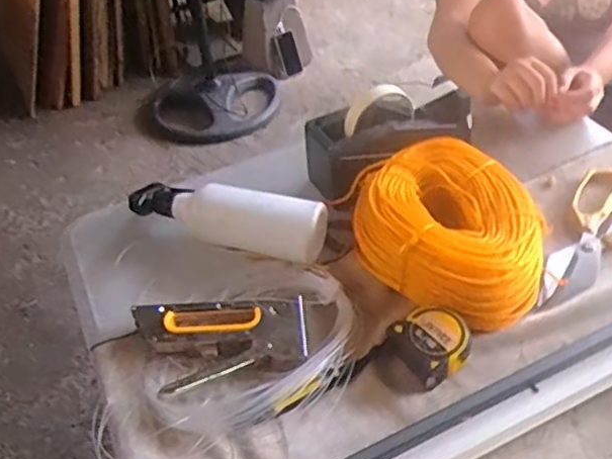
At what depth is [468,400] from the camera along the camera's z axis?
0.558 meters

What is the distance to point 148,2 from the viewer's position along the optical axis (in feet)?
8.108

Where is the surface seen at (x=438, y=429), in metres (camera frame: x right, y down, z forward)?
(0.113, 0.171, 0.540)

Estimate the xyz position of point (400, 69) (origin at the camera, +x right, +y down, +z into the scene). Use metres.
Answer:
(0.358, -0.609, 2.462)

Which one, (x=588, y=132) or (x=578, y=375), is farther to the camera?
(x=588, y=132)

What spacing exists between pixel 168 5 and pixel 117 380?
2.194m

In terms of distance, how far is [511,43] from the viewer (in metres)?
0.975

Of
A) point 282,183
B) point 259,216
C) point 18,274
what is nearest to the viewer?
point 259,216

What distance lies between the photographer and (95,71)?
8.369ft

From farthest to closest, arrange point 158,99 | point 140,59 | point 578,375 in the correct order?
point 140,59 > point 158,99 > point 578,375

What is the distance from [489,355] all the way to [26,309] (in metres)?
1.471

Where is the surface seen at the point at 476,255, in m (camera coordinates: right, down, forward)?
(0.163, 0.025, 0.609)

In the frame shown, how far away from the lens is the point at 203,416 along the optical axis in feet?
1.899

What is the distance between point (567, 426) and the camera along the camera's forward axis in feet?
1.828

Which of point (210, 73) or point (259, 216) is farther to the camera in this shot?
point (210, 73)

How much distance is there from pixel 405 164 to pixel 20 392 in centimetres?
121.8

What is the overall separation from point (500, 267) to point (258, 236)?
26.3 cm

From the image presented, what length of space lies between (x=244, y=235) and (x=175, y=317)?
0.126 meters

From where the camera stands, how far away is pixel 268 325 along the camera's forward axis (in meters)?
0.636

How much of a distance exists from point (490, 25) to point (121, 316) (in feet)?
2.272

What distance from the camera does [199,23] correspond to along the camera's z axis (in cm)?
254.0

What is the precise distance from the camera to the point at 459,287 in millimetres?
610
